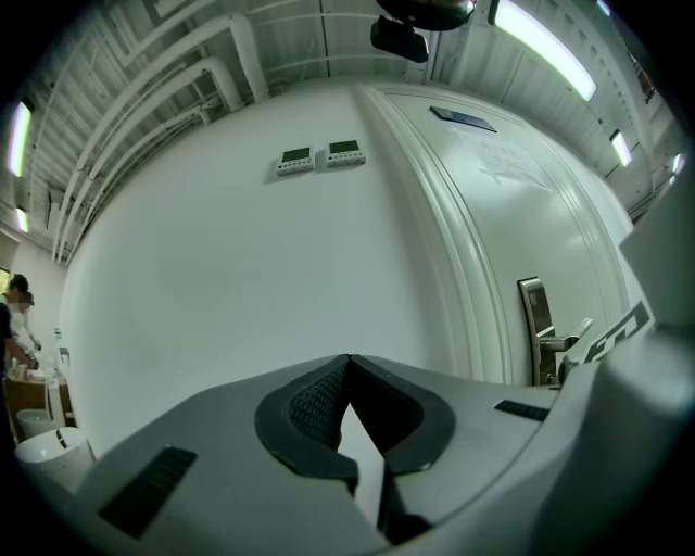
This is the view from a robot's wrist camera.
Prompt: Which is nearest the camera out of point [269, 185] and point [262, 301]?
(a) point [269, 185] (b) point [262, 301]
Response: b

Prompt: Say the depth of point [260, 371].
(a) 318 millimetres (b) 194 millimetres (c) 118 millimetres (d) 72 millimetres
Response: b

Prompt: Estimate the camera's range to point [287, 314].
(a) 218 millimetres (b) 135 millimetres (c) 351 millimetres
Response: a

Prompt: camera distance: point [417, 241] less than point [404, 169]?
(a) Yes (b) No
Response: a

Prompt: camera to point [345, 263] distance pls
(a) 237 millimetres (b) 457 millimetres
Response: a

